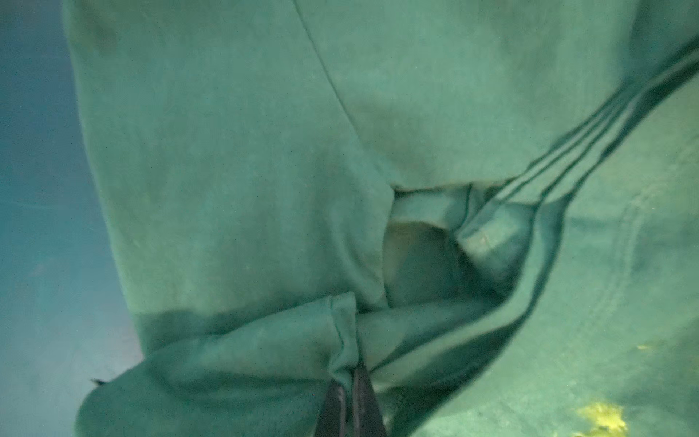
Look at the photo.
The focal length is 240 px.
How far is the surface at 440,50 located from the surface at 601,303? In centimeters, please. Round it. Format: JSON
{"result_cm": 10}
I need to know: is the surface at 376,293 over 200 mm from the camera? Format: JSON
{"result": false}
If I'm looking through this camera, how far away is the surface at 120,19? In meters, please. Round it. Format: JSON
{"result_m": 0.10}
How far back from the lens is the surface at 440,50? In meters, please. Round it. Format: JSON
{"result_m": 0.09}
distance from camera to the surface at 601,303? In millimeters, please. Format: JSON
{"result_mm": 85}
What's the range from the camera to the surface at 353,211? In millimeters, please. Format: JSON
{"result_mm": 96}
